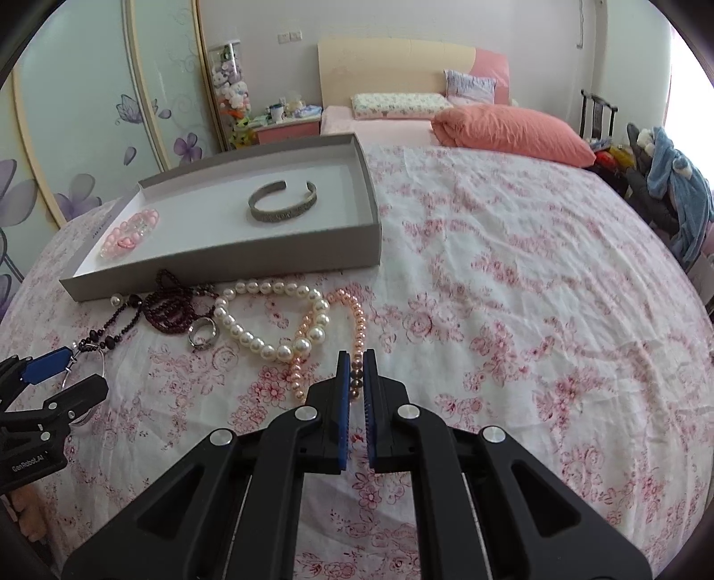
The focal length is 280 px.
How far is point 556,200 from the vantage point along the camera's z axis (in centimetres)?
24.9

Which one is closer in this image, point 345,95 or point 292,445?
point 292,445

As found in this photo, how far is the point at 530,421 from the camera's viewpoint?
4.17 inches

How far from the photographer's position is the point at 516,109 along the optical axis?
35.22 inches

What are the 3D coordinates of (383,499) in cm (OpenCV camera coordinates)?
(1.1, 8.9, 9.2)

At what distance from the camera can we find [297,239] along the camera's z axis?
15.8 cm

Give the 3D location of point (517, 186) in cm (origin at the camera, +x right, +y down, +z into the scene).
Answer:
(18.8, -12.1, 26.6)

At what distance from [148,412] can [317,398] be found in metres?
0.12

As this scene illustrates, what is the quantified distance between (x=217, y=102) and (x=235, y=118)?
0.21 meters

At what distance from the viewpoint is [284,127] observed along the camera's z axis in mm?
1585

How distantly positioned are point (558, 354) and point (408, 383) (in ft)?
0.31

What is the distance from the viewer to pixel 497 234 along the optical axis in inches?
8.02

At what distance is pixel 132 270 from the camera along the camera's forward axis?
0.16 metres

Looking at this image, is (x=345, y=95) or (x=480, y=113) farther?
(x=345, y=95)

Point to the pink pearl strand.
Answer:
(357, 330)

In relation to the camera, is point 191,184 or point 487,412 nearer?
point 487,412

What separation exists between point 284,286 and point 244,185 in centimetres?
18.2

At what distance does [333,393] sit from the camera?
3.50 inches
